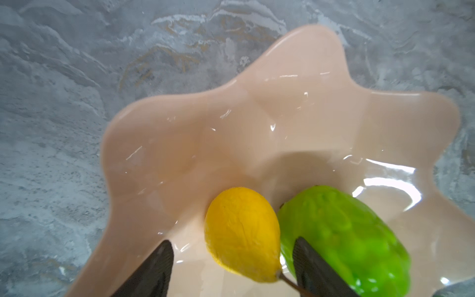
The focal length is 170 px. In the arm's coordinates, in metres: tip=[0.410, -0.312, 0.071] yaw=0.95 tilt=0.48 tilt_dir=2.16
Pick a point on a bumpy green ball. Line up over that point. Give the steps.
Bumpy green ball: pixel (325, 217)
Spot straight below the gripper: (231, 249)
Error right in the picture: about 0.056 m
Error up in the picture: about 0.015 m
Picture right, in the arm's axes = (cos(yaw), sin(yaw)) = (cos(0.95), sin(0.95)) = (0.582, 0.813)
Picture up, in the arm's axes = (-sin(yaw), cos(yaw)) = (-0.813, 0.582)
Move = error right * picture right + error up * picture up = 0.056 * (0.582, 0.813) + 0.015 * (-0.813, 0.582) = (0.020, 0.054) m
New position = tip + move = (0.410, -0.312) + (0.020, 0.054) = (0.430, -0.258) m
Distance to move = sqrt(0.020^2 + 0.054^2) = 0.058 m
Already lined up (within 0.02 m)? 0.058 >= 0.02, so no
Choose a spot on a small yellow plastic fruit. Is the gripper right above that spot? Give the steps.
Small yellow plastic fruit: pixel (241, 223)
Spot straight below the gripper: (231, 249)
Error right in the picture: about 0.006 m
Error up in the picture: about 0.012 m
Picture right, in the arm's axes = (cos(yaw), sin(yaw)) = (cos(0.95), sin(0.95)) = (0.582, 0.813)
Picture up, in the arm's axes = (-sin(yaw), cos(yaw)) = (-0.813, 0.582)
Move = error right * picture right + error up * picture up = 0.006 * (0.582, 0.813) + 0.012 * (-0.813, 0.582) = (-0.006, 0.012) m
New position = tip + move = (0.410, -0.312) + (-0.006, 0.012) = (0.404, -0.300) m
Distance to move = sqrt((-0.006)^2 + 0.012^2) = 0.013 m
Lined up (within 0.02 m)? 0.013 < 0.02, so yes
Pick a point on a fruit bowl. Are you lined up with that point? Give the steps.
Fruit bowl: pixel (291, 129)
Spot straight below the gripper: (231, 249)
Error right in the picture: about 0.048 m
Error up in the picture: about 0.067 m
Picture right, in the arm's axes = (cos(yaw), sin(yaw)) = (cos(0.95), sin(0.95)) = (0.582, 0.813)
Picture up, in the arm's axes = (-sin(yaw), cos(yaw)) = (-0.813, 0.582)
Move = error right * picture right + error up * picture up = 0.048 * (0.582, 0.813) + 0.067 * (-0.813, 0.582) = (-0.027, 0.078) m
New position = tip + move = (0.410, -0.312) + (-0.027, 0.078) = (0.383, -0.234) m
Distance to move = sqrt((-0.027)^2 + 0.078^2) = 0.083 m
Lined up (within 0.02 m)? 0.083 >= 0.02, so no
